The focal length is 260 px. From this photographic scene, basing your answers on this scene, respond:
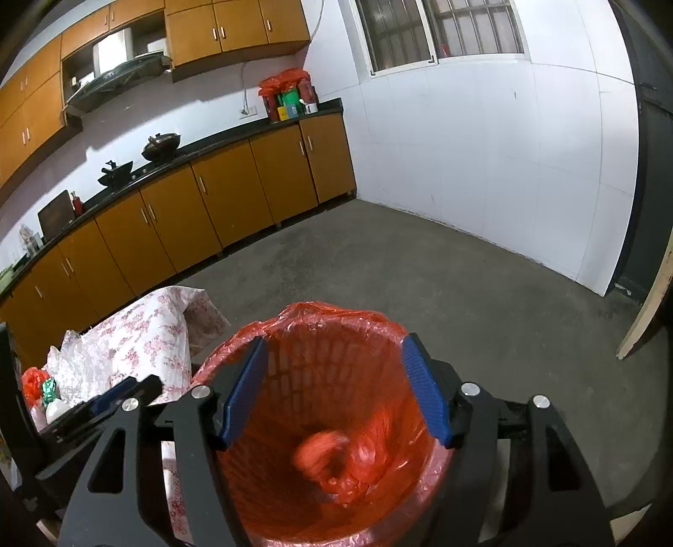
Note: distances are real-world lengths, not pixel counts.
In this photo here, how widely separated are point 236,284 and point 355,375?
1245mm

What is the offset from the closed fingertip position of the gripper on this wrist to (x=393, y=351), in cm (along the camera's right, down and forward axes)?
(6.2, 4.9, 14.4)

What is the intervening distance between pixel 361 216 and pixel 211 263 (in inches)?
44.96

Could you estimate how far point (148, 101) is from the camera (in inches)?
51.79

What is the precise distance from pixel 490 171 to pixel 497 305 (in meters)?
0.651

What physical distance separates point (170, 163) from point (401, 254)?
4.970 feet

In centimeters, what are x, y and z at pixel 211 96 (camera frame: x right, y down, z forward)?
(-104.0, -147.0, 160.2)

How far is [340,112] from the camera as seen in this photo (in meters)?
1.721

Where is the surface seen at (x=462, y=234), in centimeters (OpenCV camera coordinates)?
(72.8, -22.2, 135.8)

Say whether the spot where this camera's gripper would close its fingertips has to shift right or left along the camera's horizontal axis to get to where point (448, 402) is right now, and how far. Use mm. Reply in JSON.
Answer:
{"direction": "right", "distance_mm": 34}

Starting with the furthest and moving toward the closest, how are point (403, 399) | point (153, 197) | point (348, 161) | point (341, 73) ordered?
point (348, 161), point (341, 73), point (153, 197), point (403, 399)

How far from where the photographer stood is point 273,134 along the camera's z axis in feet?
5.083

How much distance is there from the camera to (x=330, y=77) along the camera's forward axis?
1596mm

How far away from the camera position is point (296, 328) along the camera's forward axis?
31.8cm

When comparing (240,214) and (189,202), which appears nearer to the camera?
(189,202)

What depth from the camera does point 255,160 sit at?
1565 mm

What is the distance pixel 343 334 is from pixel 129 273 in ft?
5.765

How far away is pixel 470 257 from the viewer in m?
1.175

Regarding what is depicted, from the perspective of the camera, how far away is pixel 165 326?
379 millimetres

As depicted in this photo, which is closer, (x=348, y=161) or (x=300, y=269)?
(x=300, y=269)

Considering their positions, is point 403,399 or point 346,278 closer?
point 403,399

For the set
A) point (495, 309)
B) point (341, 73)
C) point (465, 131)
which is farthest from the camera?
point (341, 73)

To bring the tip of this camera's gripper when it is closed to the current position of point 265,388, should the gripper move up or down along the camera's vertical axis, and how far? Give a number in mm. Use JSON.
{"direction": "down", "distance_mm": 122}

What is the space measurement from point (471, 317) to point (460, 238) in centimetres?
61.1

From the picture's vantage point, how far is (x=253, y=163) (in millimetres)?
1565

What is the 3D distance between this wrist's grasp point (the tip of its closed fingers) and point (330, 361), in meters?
0.226

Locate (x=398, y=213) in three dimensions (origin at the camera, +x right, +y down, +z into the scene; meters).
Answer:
(0.432, -0.417, 1.747)
